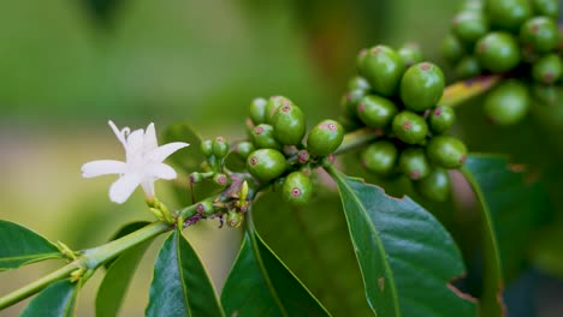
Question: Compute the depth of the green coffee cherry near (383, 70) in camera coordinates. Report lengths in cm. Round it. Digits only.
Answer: 30

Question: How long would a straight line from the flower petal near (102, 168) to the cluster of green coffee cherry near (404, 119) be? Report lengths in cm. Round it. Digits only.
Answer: 9

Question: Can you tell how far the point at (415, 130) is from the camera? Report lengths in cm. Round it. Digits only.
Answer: 28

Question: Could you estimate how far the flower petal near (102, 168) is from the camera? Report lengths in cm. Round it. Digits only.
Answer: 25

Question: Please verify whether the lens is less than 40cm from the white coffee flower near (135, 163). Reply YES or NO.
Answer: YES

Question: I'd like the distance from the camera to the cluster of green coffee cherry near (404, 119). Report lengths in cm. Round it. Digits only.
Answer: 28

